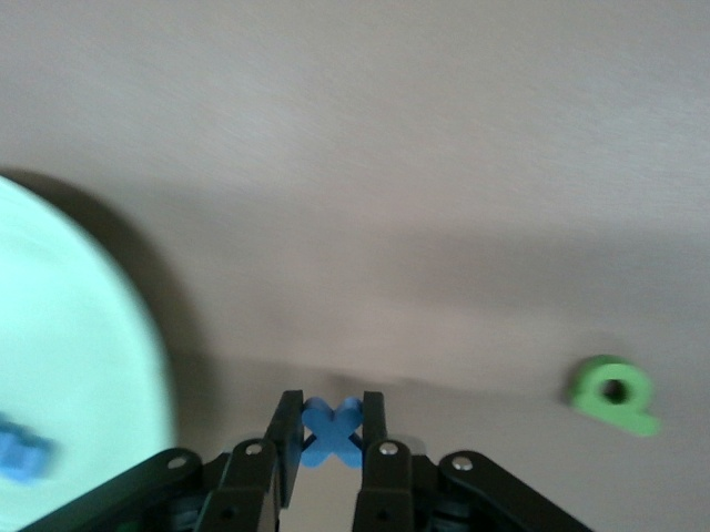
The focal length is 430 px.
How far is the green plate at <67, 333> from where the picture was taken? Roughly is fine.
189 mm.
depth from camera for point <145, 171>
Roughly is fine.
175 mm.
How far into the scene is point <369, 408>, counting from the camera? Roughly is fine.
147 mm.
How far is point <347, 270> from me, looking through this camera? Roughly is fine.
173 mm.
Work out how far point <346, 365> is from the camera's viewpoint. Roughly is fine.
181 mm.
